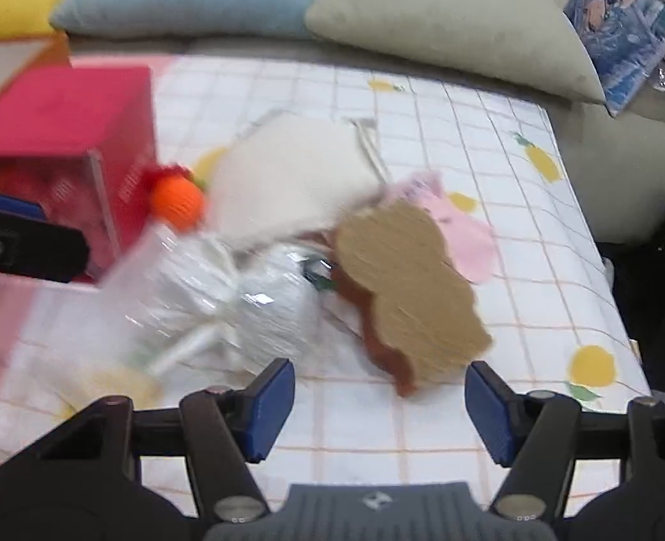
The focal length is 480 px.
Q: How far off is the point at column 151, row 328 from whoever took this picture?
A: 30.4 centimeters
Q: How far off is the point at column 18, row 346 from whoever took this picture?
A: 28.2 centimeters
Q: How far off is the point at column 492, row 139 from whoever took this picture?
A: 51.6 centimeters
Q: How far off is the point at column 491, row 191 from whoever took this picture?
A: 44.6 centimeters
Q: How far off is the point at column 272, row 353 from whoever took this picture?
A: 26.7 centimeters
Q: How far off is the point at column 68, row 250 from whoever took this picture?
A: 13.2 centimeters
